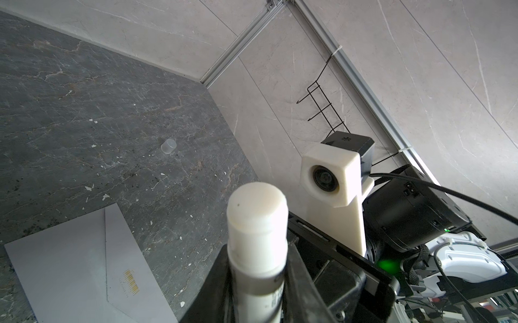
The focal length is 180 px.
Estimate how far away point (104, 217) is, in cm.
27.0
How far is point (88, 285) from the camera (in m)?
0.22
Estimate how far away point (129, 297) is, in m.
0.25
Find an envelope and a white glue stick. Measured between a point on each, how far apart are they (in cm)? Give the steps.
Envelope: pixel (81, 268), depth ≈ 22.6 cm
White glue stick: pixel (258, 206), depth ≈ 6.3 cm
Difference in the image plane ≈ 25.0 cm
Depth difference = 22.6 - 6.3 = 16.3 cm
Total distance = sqrt(difference in the image plane^2 + depth difference^2) = sqrt(25.0^2 + 16.3^2) = 29.8 cm
